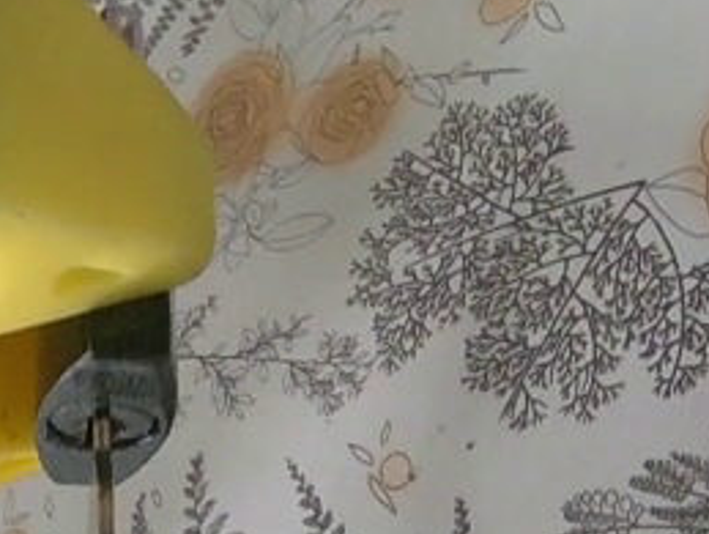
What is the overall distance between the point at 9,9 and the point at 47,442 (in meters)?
0.04

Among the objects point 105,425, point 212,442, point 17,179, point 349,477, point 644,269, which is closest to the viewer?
point 17,179

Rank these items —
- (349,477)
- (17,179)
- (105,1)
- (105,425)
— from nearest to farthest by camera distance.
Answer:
1. (17,179)
2. (105,425)
3. (349,477)
4. (105,1)

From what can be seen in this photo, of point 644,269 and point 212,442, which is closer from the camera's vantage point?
point 644,269

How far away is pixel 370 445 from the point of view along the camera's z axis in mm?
213

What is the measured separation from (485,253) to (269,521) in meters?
0.07

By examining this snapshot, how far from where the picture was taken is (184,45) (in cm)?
31.3

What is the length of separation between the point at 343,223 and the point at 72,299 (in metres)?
0.16

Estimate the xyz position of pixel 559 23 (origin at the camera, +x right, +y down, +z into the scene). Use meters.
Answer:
(0.039, -0.048, 0.226)

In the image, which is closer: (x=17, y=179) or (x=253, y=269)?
(x=17, y=179)

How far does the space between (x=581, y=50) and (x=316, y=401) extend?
0.283ft

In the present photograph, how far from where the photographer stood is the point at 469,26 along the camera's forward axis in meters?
0.24

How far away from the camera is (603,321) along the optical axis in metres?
0.19

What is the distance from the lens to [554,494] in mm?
185

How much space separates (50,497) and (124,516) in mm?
33

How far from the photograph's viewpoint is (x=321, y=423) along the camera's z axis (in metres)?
0.22

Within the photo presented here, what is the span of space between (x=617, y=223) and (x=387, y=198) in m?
0.06

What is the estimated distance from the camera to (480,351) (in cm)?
20.6

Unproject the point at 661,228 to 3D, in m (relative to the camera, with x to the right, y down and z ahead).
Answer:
(0.051, -0.006, 0.193)

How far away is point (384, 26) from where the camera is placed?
26.0 cm

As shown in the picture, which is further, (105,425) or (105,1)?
(105,1)

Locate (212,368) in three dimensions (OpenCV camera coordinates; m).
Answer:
(-0.034, 0.024, 0.252)

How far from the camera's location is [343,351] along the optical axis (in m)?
0.23
